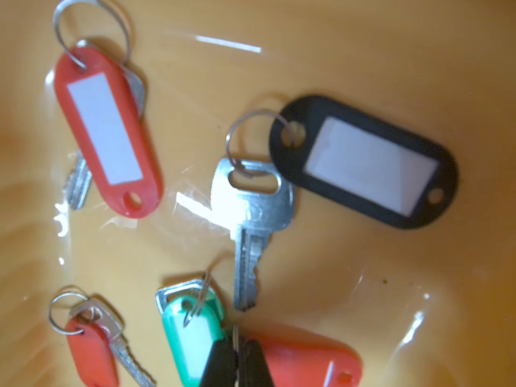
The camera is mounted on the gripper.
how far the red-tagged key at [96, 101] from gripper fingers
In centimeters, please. about 9 cm
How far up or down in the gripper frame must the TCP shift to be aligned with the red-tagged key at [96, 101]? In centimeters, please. up: 8 cm
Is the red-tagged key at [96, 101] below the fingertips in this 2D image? no
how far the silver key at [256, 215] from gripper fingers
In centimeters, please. about 5 cm
